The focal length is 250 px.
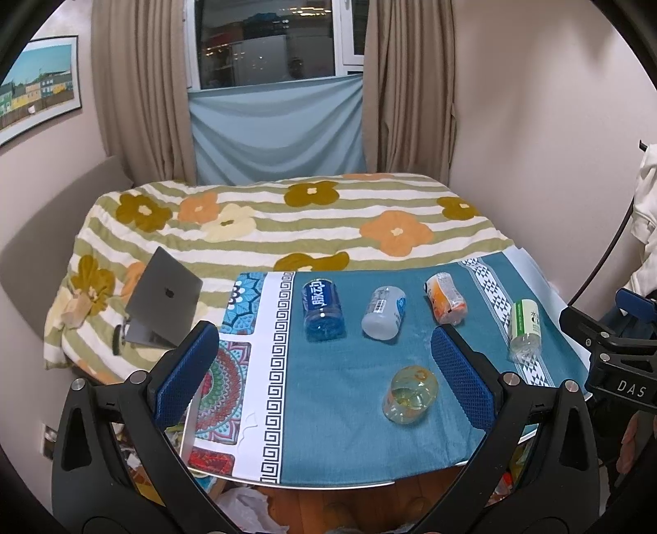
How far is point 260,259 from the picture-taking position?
33.67 inches

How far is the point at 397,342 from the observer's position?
0.384 metres

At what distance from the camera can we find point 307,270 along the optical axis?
0.778m

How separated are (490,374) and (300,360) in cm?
34.1

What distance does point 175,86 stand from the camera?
993mm

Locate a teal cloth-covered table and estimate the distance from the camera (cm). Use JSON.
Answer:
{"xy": [336, 431], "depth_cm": 27.6}

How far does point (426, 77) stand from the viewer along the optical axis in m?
1.158

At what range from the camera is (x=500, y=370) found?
0.312 m

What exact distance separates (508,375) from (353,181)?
1.263 m

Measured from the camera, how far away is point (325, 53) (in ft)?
3.871

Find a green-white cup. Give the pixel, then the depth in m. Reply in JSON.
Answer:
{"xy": [524, 324], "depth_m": 0.315}

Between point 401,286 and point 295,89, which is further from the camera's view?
point 295,89

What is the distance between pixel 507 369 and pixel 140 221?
1.341m

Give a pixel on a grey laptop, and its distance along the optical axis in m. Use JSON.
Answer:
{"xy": [165, 298], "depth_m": 0.607}

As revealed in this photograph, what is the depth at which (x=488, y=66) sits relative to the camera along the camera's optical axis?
2.644 ft

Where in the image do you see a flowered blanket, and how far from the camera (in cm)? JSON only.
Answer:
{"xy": [287, 221], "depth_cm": 101.0}

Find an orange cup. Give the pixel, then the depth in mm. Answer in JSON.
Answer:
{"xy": [445, 304], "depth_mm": 379}

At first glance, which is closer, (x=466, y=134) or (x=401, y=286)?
(x=401, y=286)

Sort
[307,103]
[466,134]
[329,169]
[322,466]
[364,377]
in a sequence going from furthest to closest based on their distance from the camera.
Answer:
[329,169] > [307,103] > [466,134] > [364,377] > [322,466]

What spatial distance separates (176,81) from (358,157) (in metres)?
1.248

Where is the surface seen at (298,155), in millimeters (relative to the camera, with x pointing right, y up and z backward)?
(-179, 613, -1525)

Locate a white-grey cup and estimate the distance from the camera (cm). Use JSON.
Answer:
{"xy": [384, 312], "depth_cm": 36.5}

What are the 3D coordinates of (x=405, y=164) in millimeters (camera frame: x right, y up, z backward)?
(506, 562, -1501)
